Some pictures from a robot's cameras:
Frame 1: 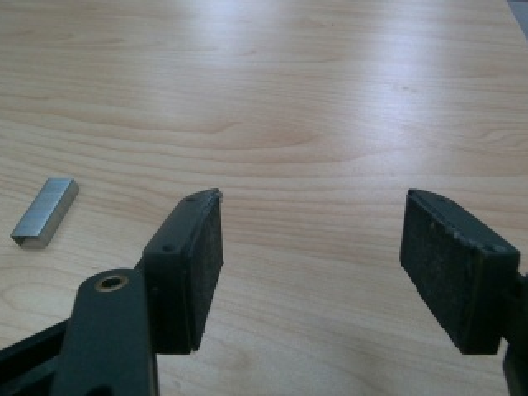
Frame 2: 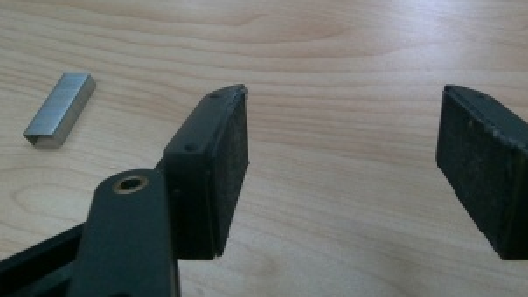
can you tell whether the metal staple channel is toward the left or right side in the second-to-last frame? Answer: Left.
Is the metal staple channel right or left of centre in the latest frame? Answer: Left.
